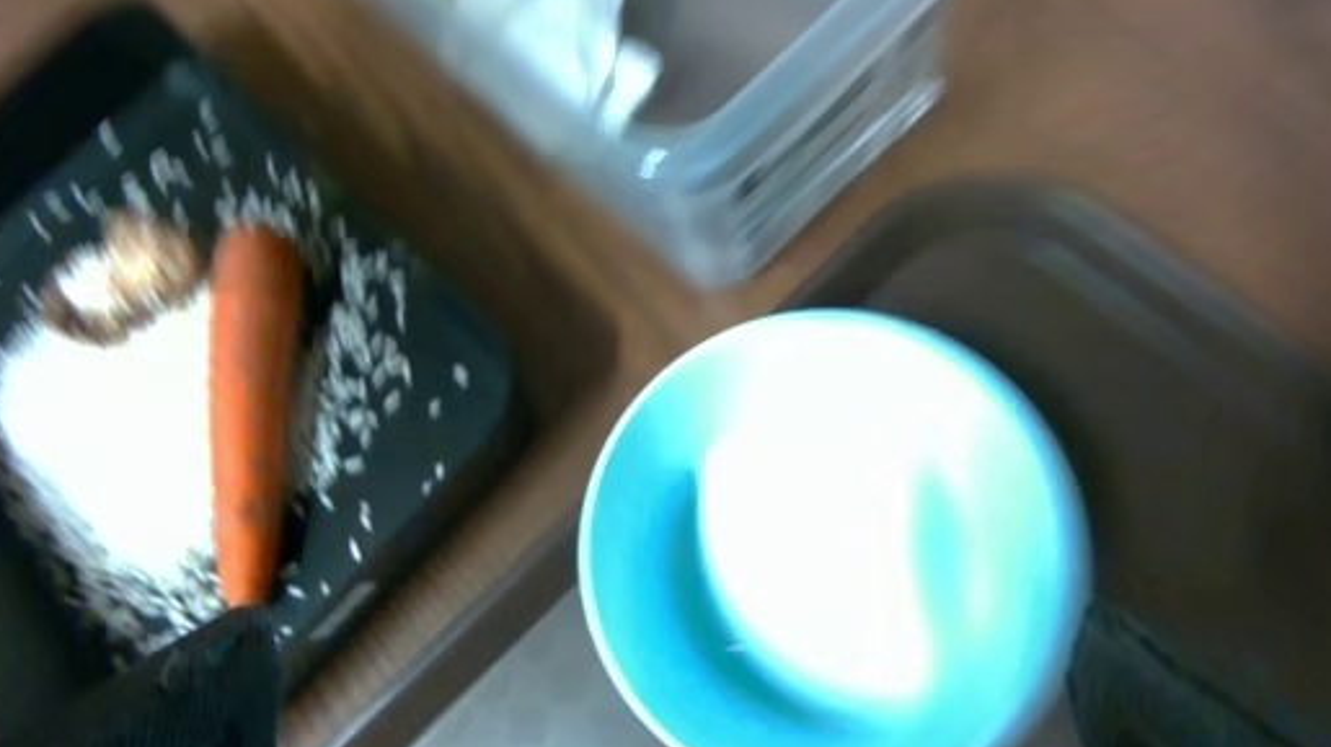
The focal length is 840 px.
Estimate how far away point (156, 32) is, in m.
0.356
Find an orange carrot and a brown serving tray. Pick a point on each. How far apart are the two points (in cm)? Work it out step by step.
Orange carrot: pixel (257, 257), depth ≈ 29.2 cm
Brown serving tray: pixel (1301, 549), depth ≈ 22.8 cm
Gap in the image plane ≈ 33.0 cm
Depth gap = 29.2 - 22.8 = 6.4 cm
Straight-line distance = √(gap in the image plane² + depth gap²) = √(33.0² + 6.4²) = 33.6 cm
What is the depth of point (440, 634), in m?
0.262
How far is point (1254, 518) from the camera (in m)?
0.232
